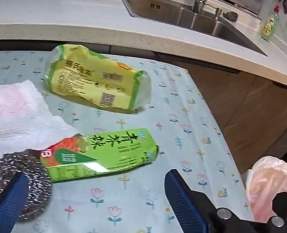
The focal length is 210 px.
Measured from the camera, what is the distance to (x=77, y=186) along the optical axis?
229 millimetres

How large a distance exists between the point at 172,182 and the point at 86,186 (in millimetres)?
156

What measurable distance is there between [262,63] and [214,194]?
1.752ft

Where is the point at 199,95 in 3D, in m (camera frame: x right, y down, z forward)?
(0.125, -0.044, 0.444)

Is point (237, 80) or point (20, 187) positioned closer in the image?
point (20, 187)

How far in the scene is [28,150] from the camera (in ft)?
0.687

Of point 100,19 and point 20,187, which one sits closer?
point 20,187

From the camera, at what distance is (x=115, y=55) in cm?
47.7

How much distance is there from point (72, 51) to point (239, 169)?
3.984 feet

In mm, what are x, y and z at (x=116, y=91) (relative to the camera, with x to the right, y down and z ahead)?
(-41, -39, 324)

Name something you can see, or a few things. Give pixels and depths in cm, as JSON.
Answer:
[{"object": "yellow-green wrapper", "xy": [94, 82], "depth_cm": 32.4}, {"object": "white paper towel", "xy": [3, 116], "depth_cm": 22.6}, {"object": "steel scourer", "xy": [39, 186], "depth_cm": 17.6}, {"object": "green carton", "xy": [104, 155], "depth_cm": 25.1}, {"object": "counter", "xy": [81, 8], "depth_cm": 49.5}]

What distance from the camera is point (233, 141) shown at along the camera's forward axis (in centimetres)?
91.2

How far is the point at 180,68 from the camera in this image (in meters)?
0.520

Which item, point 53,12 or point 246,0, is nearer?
point 53,12

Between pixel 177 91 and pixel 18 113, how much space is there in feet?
1.014

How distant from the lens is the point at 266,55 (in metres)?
0.718

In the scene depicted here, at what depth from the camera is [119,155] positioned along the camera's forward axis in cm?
25.9

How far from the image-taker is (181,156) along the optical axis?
12.17 inches
